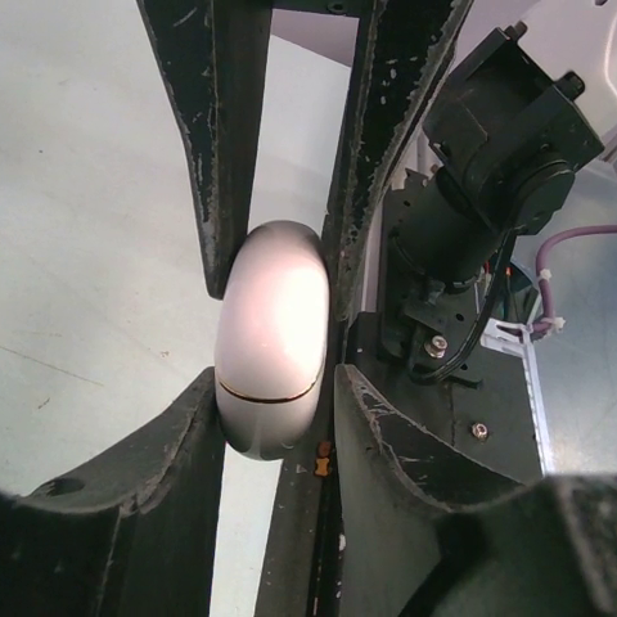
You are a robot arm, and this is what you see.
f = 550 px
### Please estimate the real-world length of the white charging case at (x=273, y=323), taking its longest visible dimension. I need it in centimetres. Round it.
approximately 5 cm

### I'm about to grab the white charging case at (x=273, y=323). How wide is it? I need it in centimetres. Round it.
approximately 2 cm

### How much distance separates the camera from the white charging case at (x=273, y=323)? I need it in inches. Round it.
approximately 4 in

